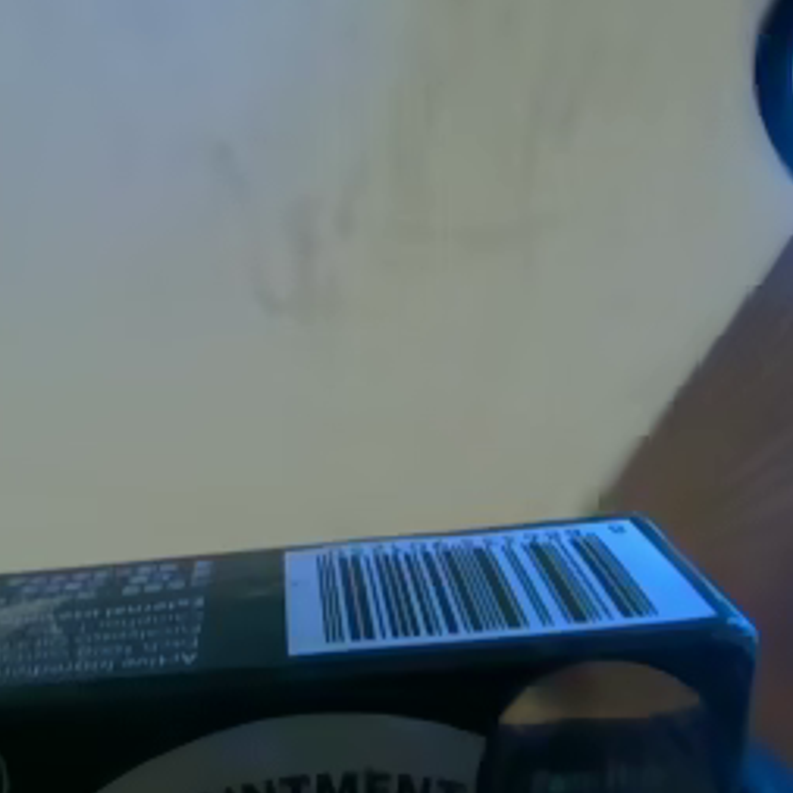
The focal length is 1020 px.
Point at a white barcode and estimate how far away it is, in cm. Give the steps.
Position in the image: (543, 578)
Edges: (285, 603), (672, 569)
Size in pixels = √((672 − 285)² + (603 − 569)²) = 388 px
Real size ≈ 3.0 cm
Depth = focal length × real size / size in pixels = 1020 × 3.0 / 388 = 7.9 cm
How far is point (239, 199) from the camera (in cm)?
21.8
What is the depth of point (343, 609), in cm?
7.8
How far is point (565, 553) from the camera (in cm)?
8.4
